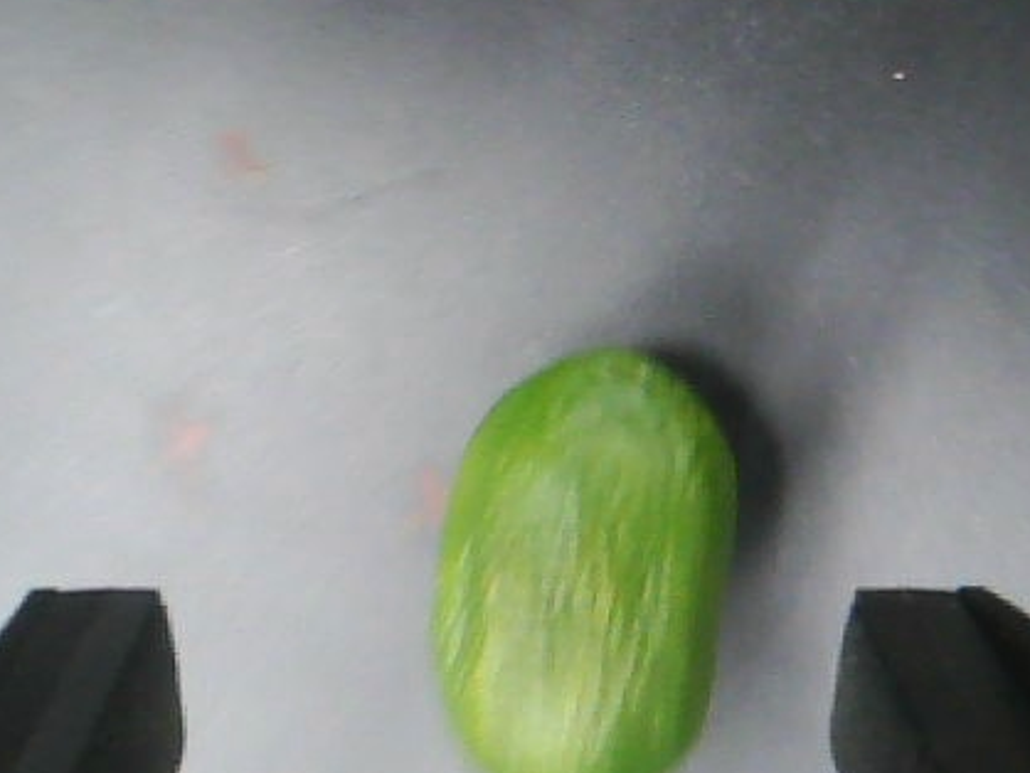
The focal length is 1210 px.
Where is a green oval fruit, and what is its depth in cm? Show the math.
Location: (585, 579)
Edges: (439, 565), (721, 612)
Apparent span = √((721 − 439)² + (612 − 565)²) = 286 px
Real span ≈ 4.9 cm
Depth = focal length × real span / apparent span = 1210 × 4.9 / 286 = 20.7 cm
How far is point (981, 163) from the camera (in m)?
0.226
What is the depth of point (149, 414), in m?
0.250
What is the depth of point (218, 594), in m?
0.249
